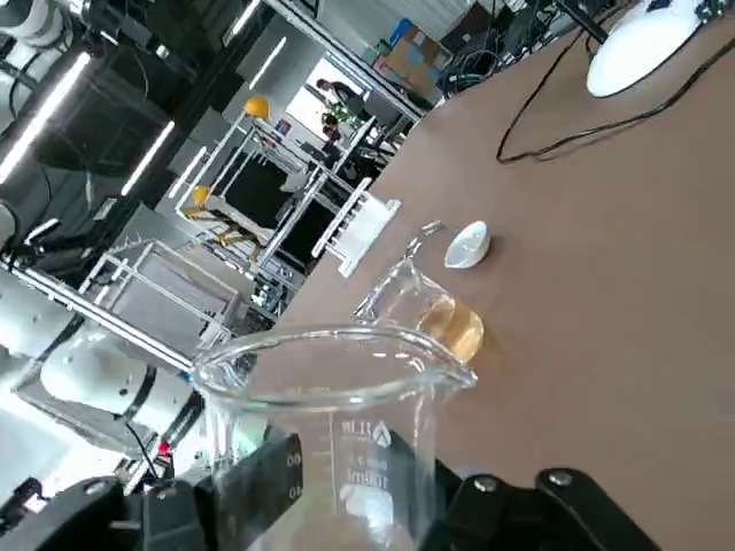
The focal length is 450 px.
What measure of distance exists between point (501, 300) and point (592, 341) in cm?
13.4

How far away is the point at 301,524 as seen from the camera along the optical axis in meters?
0.111

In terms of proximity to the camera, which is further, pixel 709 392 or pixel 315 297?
pixel 315 297

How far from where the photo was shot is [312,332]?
17.4 cm

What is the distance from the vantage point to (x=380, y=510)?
11.3 centimetres

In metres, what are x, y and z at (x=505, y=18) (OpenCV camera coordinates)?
(0.365, -0.691, 1.178)

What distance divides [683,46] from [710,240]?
0.273 meters

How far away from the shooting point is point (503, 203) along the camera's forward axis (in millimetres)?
571

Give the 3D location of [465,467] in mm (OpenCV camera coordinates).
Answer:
(75, 147, 342)

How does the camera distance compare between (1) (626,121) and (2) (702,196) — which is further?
(1) (626,121)

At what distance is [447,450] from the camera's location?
37.3 cm

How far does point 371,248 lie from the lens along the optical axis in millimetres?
1023

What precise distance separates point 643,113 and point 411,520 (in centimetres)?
45.9

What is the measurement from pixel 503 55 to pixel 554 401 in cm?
97.5

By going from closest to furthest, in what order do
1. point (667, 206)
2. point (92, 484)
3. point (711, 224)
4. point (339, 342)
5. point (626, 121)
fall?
point (92, 484) < point (339, 342) < point (711, 224) < point (667, 206) < point (626, 121)

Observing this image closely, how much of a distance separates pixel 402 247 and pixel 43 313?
665mm

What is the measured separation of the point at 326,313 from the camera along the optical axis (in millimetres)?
1011

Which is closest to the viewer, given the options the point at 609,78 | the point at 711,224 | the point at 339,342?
the point at 339,342

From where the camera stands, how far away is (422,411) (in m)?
0.116

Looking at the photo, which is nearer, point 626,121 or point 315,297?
point 626,121

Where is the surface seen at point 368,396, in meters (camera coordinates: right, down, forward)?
(0.000, 0.029, 0.109)

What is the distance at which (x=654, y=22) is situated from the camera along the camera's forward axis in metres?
0.451
